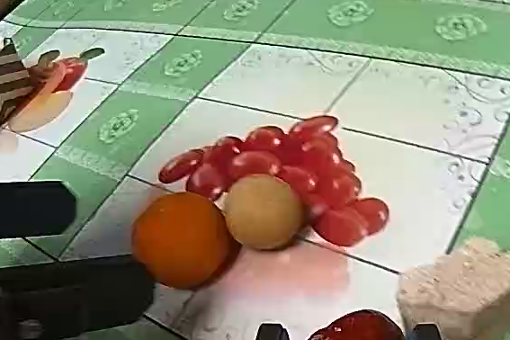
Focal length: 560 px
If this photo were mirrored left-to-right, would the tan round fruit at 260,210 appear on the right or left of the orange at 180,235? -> Left
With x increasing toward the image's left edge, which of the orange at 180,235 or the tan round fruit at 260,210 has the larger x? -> The orange
